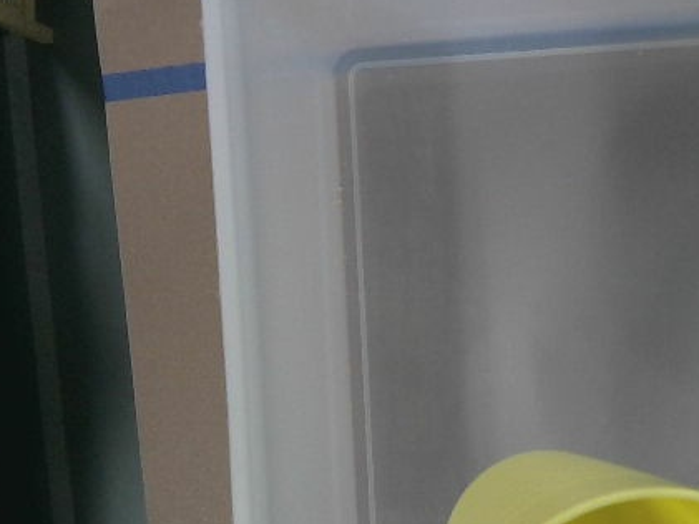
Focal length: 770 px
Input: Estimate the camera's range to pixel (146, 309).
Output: 282 millimeters
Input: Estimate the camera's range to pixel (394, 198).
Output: 266 millimeters
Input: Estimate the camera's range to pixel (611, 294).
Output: 256 millimeters
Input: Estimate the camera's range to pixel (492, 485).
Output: 230 millimeters
